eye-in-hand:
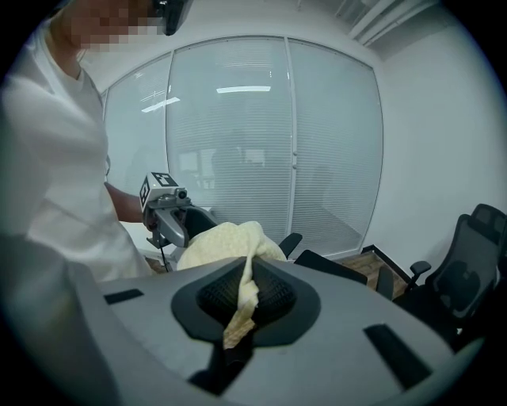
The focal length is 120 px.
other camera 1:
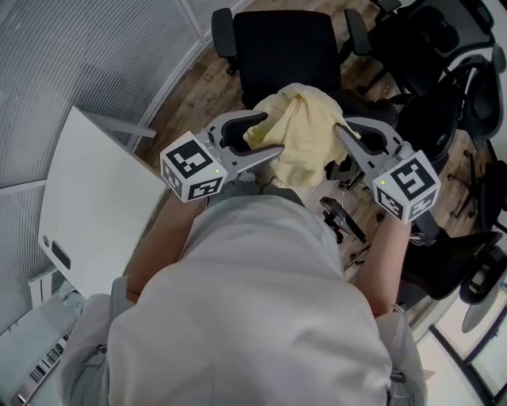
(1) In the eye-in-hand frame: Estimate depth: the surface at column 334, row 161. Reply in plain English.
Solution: Roughly 911 millimetres from the viewpoint.
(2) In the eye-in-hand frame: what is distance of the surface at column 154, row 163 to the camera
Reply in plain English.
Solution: About 910 millimetres.
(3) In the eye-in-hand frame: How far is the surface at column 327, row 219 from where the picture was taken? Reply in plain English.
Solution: About 1077 millimetres from the camera.
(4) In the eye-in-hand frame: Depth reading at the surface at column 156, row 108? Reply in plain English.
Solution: Roughly 757 millimetres.
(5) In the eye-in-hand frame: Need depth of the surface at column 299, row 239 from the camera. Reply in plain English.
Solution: I'd estimate 733 millimetres.
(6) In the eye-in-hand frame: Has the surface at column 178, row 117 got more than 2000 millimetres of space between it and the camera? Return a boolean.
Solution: False
